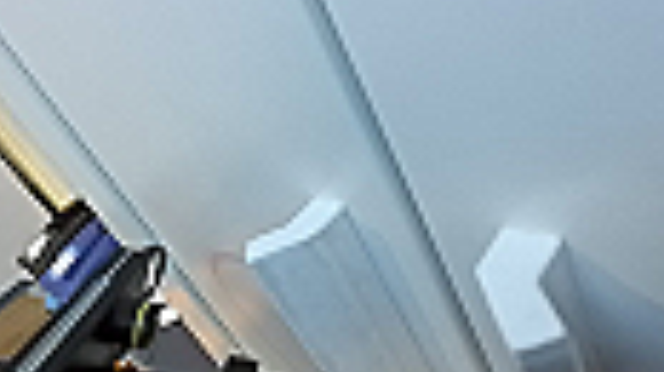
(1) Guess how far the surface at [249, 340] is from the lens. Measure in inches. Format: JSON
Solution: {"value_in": 15.4}
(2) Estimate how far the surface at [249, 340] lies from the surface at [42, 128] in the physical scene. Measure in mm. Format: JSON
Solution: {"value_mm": 217}
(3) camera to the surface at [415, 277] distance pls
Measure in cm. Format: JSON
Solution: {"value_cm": 15.3}
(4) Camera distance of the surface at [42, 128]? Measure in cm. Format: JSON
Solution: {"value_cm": 36.1}
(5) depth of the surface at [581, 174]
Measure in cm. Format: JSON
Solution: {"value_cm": 9.3}
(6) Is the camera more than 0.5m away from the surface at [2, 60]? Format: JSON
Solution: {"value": false}
